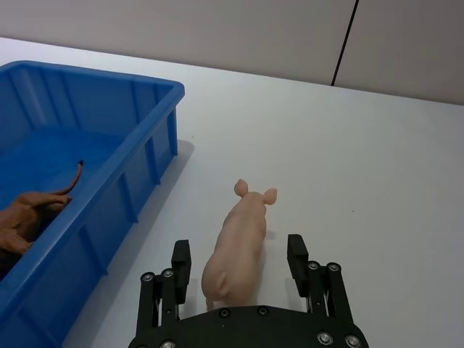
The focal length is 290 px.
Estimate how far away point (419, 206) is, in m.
0.260
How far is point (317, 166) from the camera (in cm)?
29.7
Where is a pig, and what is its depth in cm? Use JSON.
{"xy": [246, 217], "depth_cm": 17.9}
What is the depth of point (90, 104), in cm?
28.9
